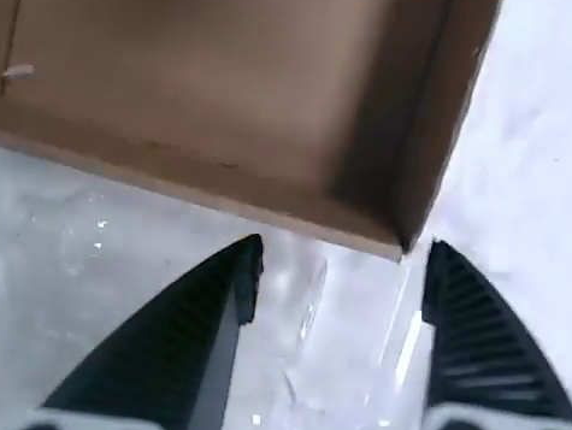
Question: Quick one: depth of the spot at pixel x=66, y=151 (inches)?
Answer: about 6.4 inches

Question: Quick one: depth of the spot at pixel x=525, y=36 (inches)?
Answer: about 7.7 inches

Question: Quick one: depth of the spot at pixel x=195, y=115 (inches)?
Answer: about 8.3 inches

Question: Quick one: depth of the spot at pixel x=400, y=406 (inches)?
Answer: about 9.0 inches

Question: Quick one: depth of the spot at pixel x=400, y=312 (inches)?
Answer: about 8.7 inches

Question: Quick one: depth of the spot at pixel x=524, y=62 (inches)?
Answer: about 7.7 inches

